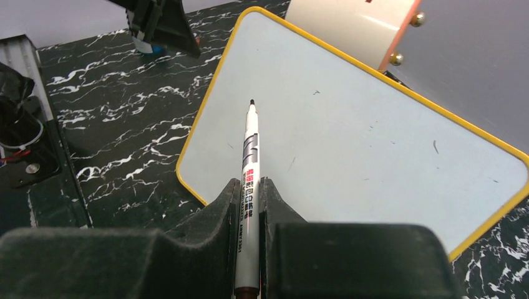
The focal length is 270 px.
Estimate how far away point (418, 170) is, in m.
0.270
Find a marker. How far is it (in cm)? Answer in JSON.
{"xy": [247, 264], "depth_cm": 10.6}
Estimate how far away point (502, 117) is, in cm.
52.9
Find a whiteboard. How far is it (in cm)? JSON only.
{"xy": [373, 159], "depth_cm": 28.9}
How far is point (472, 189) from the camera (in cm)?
25.1
